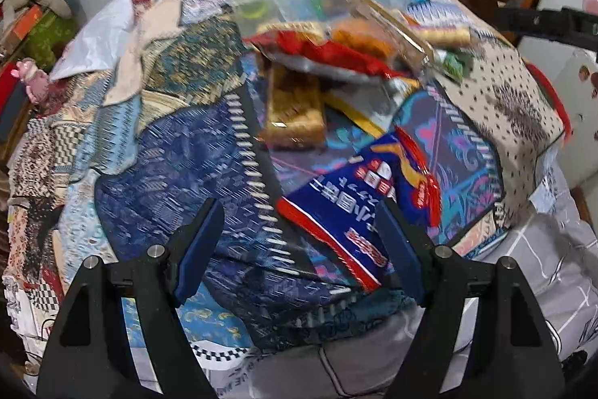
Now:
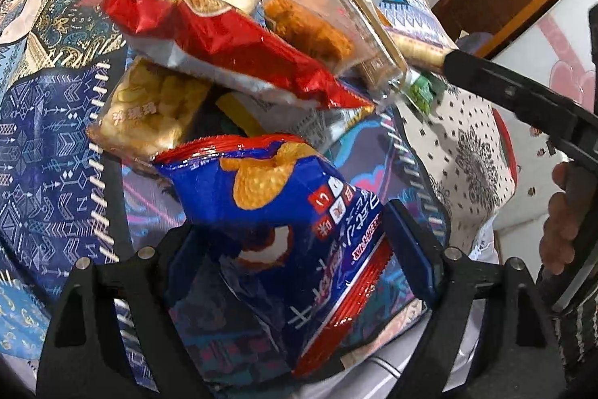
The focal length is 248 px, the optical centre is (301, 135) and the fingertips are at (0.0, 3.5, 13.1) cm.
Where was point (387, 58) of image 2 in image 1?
[417, 49]
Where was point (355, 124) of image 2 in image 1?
[409, 96]
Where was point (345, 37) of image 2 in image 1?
[385, 43]
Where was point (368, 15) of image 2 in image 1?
[397, 23]
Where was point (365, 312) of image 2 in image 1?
[445, 217]
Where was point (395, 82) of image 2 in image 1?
[427, 62]
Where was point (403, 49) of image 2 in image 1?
[428, 38]
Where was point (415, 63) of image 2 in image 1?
[441, 45]
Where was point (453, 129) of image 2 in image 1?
[488, 86]
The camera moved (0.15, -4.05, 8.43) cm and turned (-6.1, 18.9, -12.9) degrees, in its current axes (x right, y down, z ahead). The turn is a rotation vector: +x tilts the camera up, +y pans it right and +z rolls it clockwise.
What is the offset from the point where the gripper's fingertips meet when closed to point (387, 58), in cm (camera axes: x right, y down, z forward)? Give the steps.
Match in image 1: (417, 49)
Lens distortion: too large to triangulate
Depth ≈ 16.0 cm
Right of the camera ≈ 6.0 cm
Down from the camera ≈ -5.4 cm
Offset = (right, down, depth) - fingertips = (6.0, -5.4, 16.0) - (0.0, 3.5, 13.1) = (6.0, -8.9, 2.9) cm
If I closed now, would that point be between the fingertips? no
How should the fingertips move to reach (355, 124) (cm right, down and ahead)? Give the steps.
Match in image 1: (409, 96)
Lens distortion: small
Corrected for the turn = (409, 96) rotated by (6.1, -18.9, 12.9) degrees = (331, 88)
Disparity in y = 88 - 124 = -36 px
Pixels from centre = 88 - 135 = -47 px
Depth = (focal length × move down - pixels from centre × move ahead) / disparity = (248 × (-4.05) - (-47) × 8.43) / (-36) = (-1004.4 - (-396.21)) / (-36) = -608.19 / (-36) = 16.9 cm
Right of the camera = (x - centre x) × depth / focal length = (355 - 301) × 16.9 / 248 = 3.7 cm
Down from the camera = (y - centre y) × depth / focal length = (124 - 135) × 16.9 / 248 = -0.7 cm
Offset = (right, down, depth) - fingertips = (3.7, -0.7, 16.9) - (0.0, 3.5, 13.1) = (3.7, -4.2, 3.8) cm
If I closed now, would that point be between the fingertips? no
